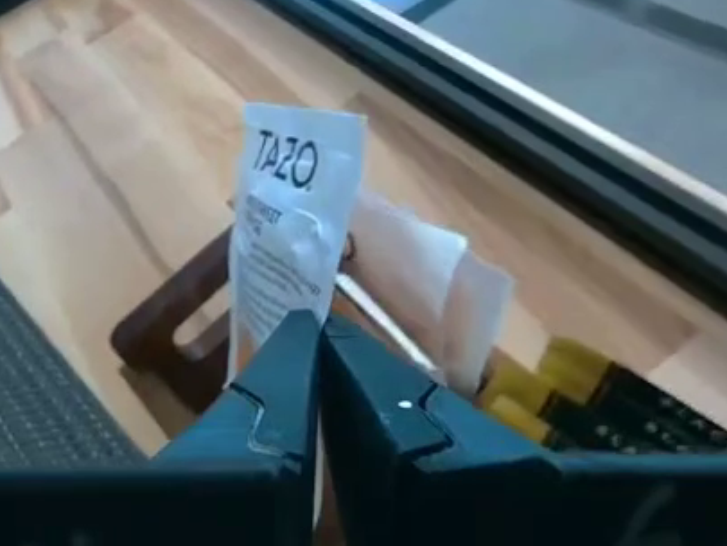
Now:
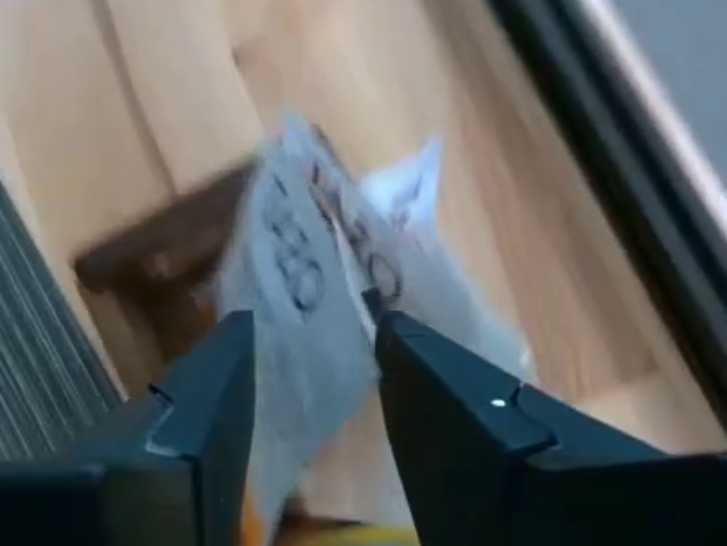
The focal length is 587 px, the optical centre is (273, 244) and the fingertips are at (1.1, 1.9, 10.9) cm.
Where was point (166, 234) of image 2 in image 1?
[181, 292]
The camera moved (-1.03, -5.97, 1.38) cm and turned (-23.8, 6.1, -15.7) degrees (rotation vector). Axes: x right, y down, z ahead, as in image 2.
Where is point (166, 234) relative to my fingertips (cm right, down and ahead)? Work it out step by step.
Match in image 1: (181, 292)
Lens distortion: small
Corrected for the turn = (181, 292) rotated by (23.8, -6.1, 15.7) degrees = (132, 2)
Shift in y = 2 - 234 = -232 px
Pixels from centre = 2 - 244 = -242 px
Depth = (focal length * move down - pixels from centre * move ahead) / shift = (587 * (-5.97) - (-242) * 1.38) / (-232) = (-3504.39 - (-333.96)) / (-232) = -3170.43 / (-232) = 13.7 cm
Right of the camera = (x - centre x) * depth / focal length = (166 - 273) * 13.7 / 587 = -2.5 cm
Down from the camera = (y - centre y) * depth / focal length = (234 - 244) * 13.7 / 587 = -0.2 cm
Offset = (right, down, depth) - fingertips = (-2.5, -0.2, 13.7) - (1.1, 1.9, 10.9) = (-3.6, -2.1, 2.8) cm
Between the fingers? no
